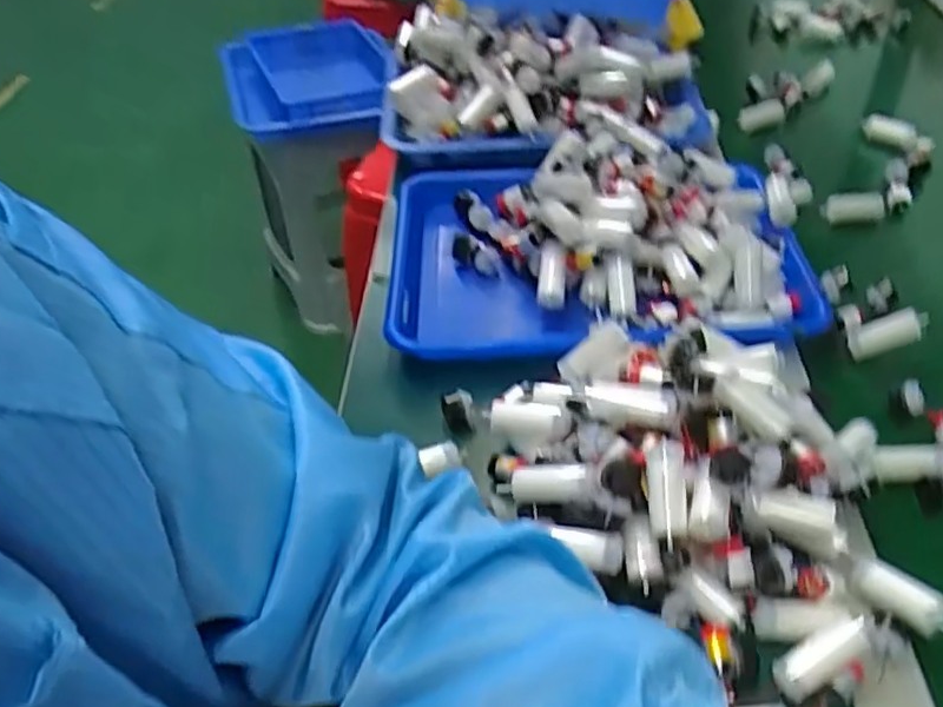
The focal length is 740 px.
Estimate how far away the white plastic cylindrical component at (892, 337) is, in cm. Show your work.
Edge pixels: (847, 347), (928, 319)
Real span ≈ 6.4 cm
Span in pixels = √((928 - 847)² + (347 - 319)²) = 86 px
Distance = focal length × real span / span in pixels = 740 × 6.4 / 86 = 55.1 cm
